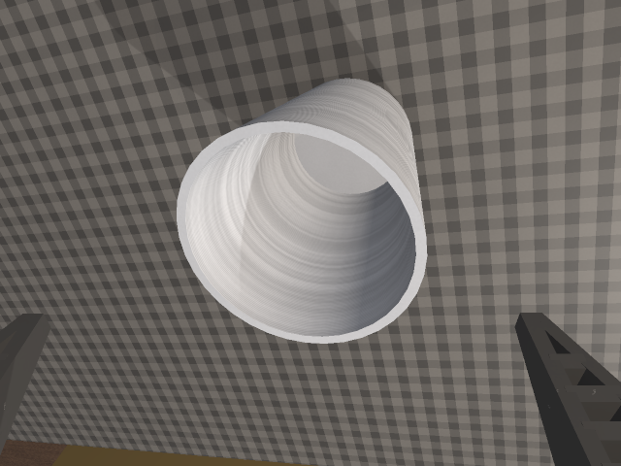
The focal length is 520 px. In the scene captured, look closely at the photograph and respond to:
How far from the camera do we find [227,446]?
36.2 centimetres

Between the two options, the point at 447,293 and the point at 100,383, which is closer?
the point at 447,293

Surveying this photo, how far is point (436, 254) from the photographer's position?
0.241 meters

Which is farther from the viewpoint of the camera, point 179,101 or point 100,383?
point 100,383

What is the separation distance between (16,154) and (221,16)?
0.143m

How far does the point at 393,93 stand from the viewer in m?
0.207

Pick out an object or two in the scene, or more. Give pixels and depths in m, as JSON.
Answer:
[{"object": "cup", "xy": [310, 216], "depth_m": 0.216}]

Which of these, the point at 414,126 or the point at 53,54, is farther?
the point at 53,54

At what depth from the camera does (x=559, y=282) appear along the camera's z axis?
23.2cm

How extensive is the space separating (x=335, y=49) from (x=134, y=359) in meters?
0.240

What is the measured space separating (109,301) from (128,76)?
145 mm

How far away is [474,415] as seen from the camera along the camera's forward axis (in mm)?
287

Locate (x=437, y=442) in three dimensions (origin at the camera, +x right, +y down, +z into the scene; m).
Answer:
(0.075, 0.124, 0.306)

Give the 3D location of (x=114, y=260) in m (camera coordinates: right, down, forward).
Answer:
(-0.112, 0.016, 0.296)

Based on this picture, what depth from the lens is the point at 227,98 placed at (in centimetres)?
22.7

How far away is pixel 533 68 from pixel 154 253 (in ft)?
0.674

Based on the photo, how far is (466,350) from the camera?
265mm

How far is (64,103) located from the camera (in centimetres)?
24.9
